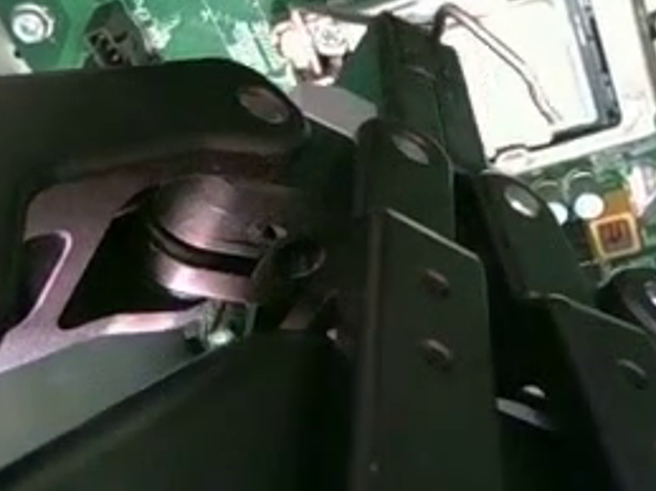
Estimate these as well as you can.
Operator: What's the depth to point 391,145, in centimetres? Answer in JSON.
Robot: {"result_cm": 12.0}
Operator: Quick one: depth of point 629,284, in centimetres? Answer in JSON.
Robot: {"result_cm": 12.2}
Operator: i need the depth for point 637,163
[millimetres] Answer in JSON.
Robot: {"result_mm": 210}
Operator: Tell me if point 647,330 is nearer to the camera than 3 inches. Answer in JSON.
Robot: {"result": false}
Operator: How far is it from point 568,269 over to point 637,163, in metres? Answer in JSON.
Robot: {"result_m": 0.099}
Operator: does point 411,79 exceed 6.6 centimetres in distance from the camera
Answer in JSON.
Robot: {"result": true}
